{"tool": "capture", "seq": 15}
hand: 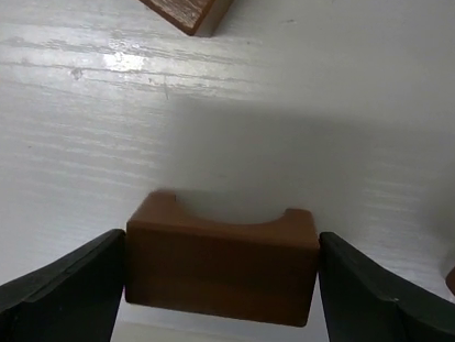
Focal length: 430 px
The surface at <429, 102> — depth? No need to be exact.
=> 14 cm.
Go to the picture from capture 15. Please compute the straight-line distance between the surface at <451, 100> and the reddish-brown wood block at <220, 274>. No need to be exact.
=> 9 cm.
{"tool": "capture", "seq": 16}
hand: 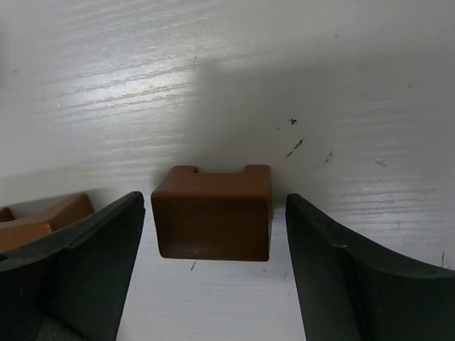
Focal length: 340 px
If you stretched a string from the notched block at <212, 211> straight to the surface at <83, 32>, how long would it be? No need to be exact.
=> 9 cm.
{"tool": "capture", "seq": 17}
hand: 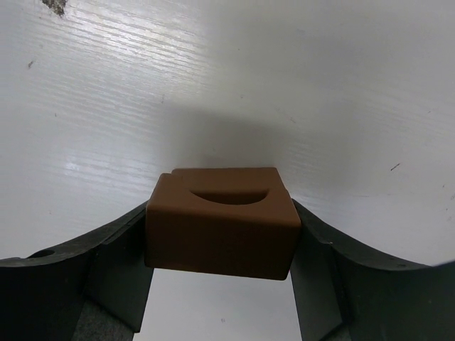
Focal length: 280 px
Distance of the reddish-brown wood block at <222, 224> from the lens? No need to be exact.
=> 10 cm.
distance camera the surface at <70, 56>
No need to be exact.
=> 13 cm.
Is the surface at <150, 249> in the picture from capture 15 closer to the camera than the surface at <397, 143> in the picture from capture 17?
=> Yes.
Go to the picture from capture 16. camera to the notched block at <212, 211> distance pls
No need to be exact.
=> 12 cm.
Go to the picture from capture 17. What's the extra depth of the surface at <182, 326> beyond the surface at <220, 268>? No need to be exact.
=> 10 cm.
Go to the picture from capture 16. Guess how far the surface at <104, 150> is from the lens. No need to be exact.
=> 16 cm.
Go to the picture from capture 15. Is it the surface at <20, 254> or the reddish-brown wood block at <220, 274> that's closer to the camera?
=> The reddish-brown wood block at <220, 274>.
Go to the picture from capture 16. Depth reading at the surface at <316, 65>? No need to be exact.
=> 13 cm.
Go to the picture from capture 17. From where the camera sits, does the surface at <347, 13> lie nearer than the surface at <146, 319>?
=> Yes.
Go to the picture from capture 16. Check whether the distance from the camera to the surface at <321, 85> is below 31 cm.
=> Yes.
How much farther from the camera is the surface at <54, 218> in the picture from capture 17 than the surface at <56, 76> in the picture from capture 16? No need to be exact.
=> 2 cm.
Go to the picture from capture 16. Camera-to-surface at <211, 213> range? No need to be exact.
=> 12 cm.
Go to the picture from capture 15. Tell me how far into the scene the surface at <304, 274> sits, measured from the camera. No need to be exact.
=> 13 cm.
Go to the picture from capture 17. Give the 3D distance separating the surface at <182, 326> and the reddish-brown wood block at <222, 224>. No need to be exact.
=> 15 cm.
